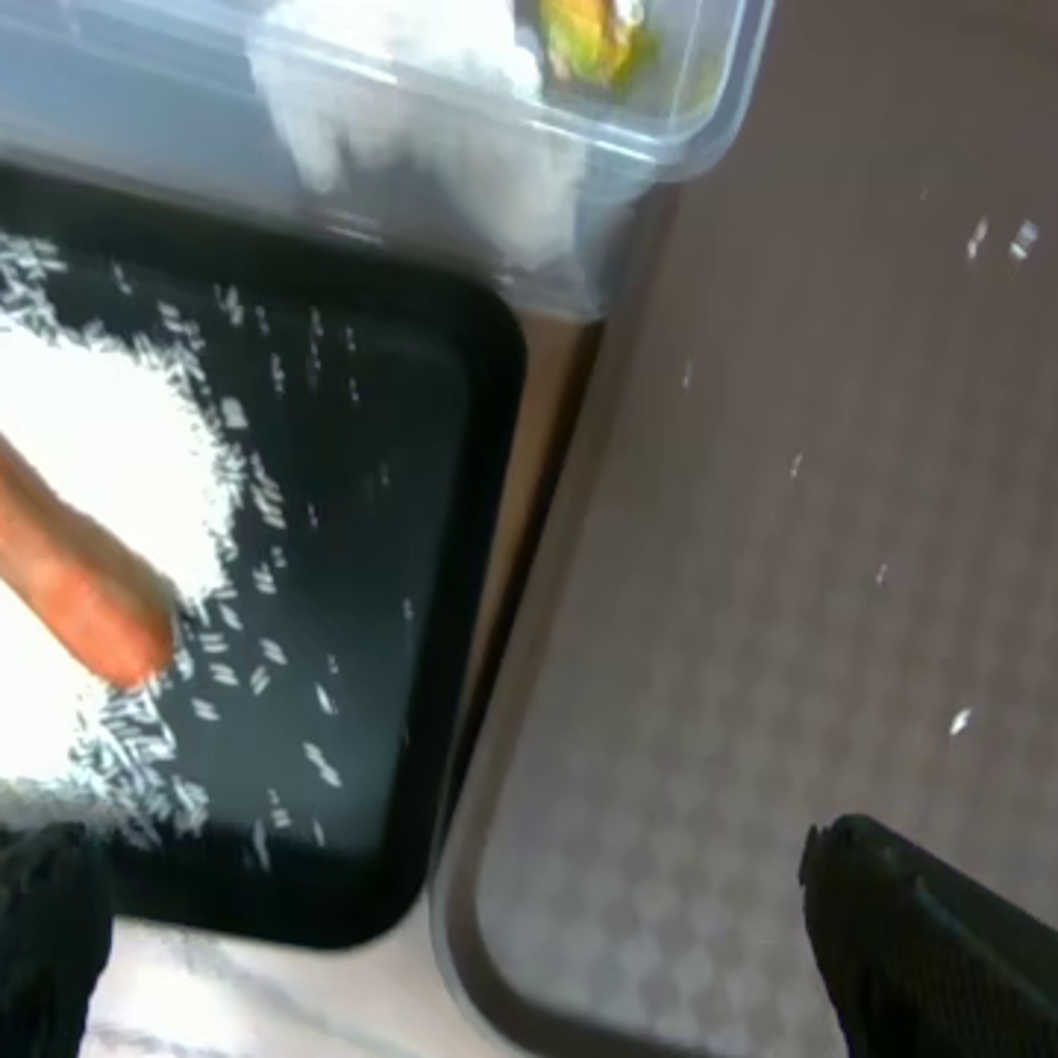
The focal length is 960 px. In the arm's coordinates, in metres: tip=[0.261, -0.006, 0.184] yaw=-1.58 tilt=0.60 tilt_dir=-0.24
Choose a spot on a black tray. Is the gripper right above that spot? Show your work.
Black tray: pixel (395, 553)
Spot straight below the gripper: (343, 723)
Gap right in the picture ≈ 0.015 m
Gap up in the picture ≈ 0.052 m
Picture right, in the arm's axes = (cos(yaw), sin(yaw)) = (cos(-1.58), sin(-1.58)) = (-0.009, -1.000)
Picture up, in the arm's axes = (-sin(yaw), cos(yaw)) = (1.000, -0.009)
Move = gap right · picture right + gap up · picture up = 0.015 · (-0.009, -1.000) + 0.052 · (1.000, -0.009) = (0.052, -0.015) m
New position = tip + move = (0.261, -0.006) + (0.052, -0.015) = (0.313, -0.021) m
Distance to move = √(0.052² + (-0.015)²) = 0.054 m
Lined up (within 0.02 m)? 0.054 ≥ 0.02, so no
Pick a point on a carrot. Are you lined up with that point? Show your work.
Carrot: pixel (74, 574)
Spot straight below the gripper: (343, 723)
Gap right in the picture ≈ -0.074 m
Gap up in the picture ≈ 0.041 m
Picture right, in the arm's axes = (cos(yaw), sin(yaw)) = (cos(-1.58), sin(-1.58)) = (-0.009, -1.000)
Picture up, in the arm's axes = (-sin(yaw), cos(yaw)) = (1.000, -0.009)
Move = gap right · picture right + gap up · picture up = -0.074 · (-0.009, -1.000) + 0.041 · (1.000, -0.009) = (0.042, 0.074) m
New position = tip + move = (0.261, -0.006) + (0.042, 0.074) = (0.303, 0.068) m
Distance to move = √(0.042² + 0.074²) = 0.085 m
Lined up (within 0.02 m)? 0.085 ≥ 0.02, so no
